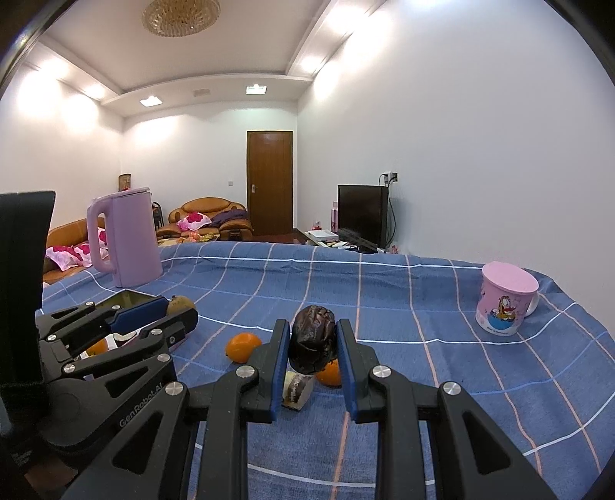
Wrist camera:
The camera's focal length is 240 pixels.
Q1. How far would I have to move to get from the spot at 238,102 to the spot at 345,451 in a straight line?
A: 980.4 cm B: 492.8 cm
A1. B

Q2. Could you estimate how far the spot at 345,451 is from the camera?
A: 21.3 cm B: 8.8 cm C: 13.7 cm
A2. C

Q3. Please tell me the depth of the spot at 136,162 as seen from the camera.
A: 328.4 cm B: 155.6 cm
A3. A

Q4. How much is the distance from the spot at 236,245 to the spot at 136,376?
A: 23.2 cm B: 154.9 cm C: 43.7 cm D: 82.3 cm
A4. C

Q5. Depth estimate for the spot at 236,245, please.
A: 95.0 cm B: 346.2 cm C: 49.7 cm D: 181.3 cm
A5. C

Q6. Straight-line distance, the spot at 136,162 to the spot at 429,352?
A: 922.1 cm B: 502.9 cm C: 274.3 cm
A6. B

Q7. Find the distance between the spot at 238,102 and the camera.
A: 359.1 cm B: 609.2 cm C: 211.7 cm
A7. A

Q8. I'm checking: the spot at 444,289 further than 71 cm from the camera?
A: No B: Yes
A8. A

